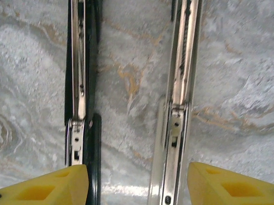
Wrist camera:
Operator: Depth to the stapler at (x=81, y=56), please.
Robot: approximately 171 millimeters
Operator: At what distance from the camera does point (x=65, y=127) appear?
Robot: approximately 180 millimeters
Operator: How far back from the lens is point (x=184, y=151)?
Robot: approximately 170 millimeters
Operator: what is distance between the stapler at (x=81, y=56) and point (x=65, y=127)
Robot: approximately 68 millimeters
